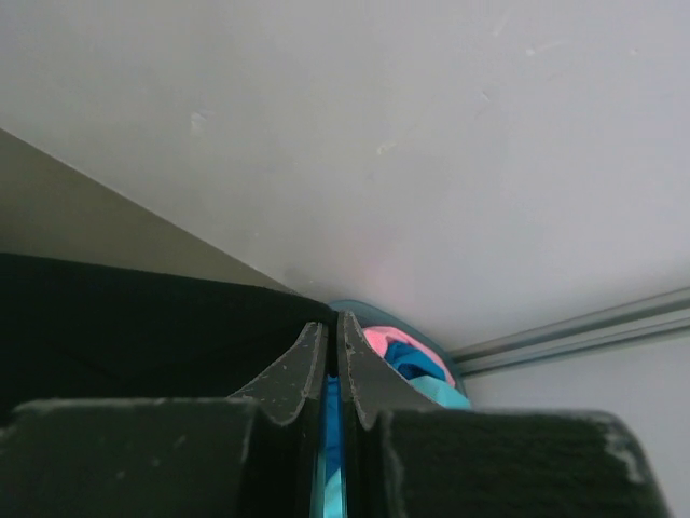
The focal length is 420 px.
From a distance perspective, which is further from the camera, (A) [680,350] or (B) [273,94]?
(A) [680,350]

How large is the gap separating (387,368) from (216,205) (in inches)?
15.13

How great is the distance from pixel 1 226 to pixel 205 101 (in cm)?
23.6

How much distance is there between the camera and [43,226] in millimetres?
408

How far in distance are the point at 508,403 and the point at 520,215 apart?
257 mm

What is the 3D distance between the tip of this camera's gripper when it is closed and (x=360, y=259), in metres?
0.31

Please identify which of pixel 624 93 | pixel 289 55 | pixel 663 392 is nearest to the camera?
pixel 624 93

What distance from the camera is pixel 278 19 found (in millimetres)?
264

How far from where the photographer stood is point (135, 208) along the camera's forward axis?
0.47 metres

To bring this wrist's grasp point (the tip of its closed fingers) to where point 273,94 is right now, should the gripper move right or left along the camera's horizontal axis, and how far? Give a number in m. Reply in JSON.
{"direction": "left", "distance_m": 0.049}

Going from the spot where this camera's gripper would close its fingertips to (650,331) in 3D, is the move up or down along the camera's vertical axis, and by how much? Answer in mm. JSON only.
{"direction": "down", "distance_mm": 44}

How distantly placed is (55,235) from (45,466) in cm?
46.4

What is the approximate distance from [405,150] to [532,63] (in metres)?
0.10

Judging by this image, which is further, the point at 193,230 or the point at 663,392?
the point at 193,230

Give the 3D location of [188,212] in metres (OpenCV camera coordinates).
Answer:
(-0.172, -0.055, 0.461)

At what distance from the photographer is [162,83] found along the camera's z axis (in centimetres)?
32.8

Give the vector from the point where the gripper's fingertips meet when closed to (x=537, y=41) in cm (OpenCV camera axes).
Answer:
(11.3, -14.6, 8.8)

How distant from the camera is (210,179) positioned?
1.339 feet

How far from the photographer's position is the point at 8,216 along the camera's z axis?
39.4 centimetres

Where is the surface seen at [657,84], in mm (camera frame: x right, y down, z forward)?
(180, -103, 241)

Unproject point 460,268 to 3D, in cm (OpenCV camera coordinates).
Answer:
(11.7, 0.6, 42.6)

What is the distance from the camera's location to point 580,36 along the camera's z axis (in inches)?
9.07

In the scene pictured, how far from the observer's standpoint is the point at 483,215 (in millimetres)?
358

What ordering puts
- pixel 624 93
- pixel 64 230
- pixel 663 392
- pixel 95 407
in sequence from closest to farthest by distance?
pixel 95 407
pixel 624 93
pixel 663 392
pixel 64 230

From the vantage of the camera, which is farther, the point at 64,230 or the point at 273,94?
the point at 64,230

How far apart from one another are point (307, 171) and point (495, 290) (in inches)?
9.12

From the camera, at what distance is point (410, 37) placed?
253mm
